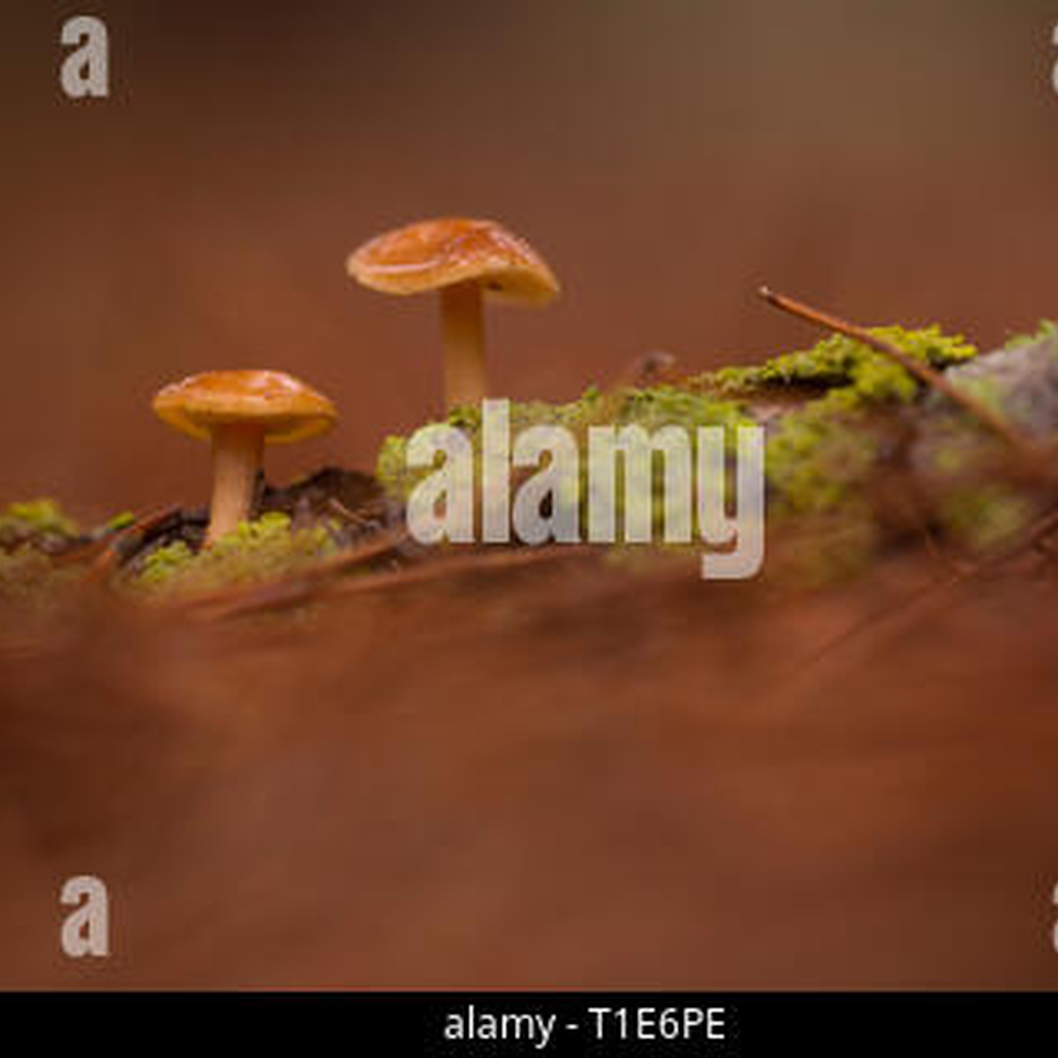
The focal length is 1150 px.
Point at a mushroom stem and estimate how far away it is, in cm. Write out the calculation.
Pixel: (464, 345)
Edges: (461, 285), (471, 405)
Size in pixels = sqrt((471 - 461)^2 + (405 - 285)^2) = 120 px
Real size: about 1.6 cm
Distance from the camera = focal length * real size / size in pixels = 1150 * 1.6 / 120 = 15.3 cm
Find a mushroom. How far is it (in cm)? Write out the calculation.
Pixel: (457, 285)
Edges: (385, 233), (547, 302)
Size in pixels = sqrt((547 - 385)^2 + (302 - 233)^2) = 176 px
Real size: about 2.2 cm
Distance from the camera = focal length * real size / size in pixels = 1150 * 2.2 / 176 = 14.4 cm
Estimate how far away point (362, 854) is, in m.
0.073
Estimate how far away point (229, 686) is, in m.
0.077
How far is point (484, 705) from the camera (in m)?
0.077
